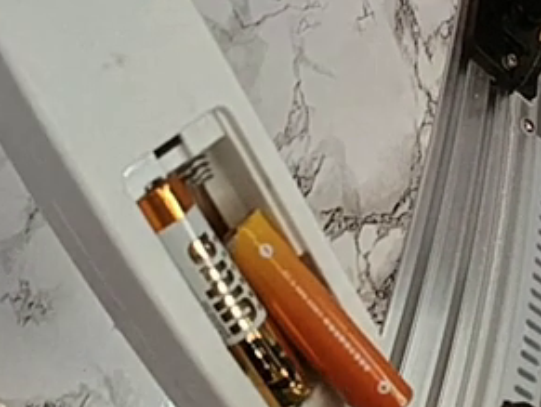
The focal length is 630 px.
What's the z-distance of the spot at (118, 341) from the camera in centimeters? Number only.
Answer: 22.8
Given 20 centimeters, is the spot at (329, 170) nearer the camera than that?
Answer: no
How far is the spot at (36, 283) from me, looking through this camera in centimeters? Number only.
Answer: 21.9
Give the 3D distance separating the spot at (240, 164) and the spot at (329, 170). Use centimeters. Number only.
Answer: 20.7
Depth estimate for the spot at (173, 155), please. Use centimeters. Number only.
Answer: 9.7
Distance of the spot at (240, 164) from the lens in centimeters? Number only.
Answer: 10.3
